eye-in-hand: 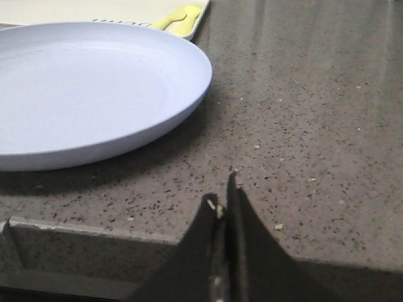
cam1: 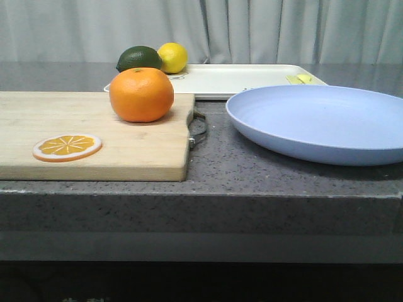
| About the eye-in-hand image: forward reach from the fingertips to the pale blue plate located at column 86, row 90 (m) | 0.19 |
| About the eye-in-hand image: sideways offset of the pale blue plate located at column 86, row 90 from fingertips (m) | left by 0.12 |
